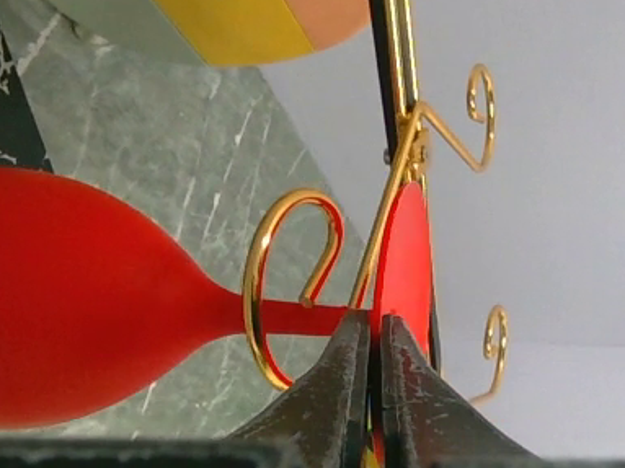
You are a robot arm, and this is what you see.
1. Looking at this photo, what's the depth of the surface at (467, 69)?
Around 62.6 cm.
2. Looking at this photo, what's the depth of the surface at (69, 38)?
Around 46.4 cm.
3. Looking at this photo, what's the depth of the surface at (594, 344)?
Around 104.9 cm.
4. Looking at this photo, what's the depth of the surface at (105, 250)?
Around 17.5 cm.
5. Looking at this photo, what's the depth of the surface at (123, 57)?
Around 51.2 cm.
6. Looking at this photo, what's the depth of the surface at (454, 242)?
Around 90.1 cm.
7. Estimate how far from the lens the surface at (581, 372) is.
Around 103.0 cm.
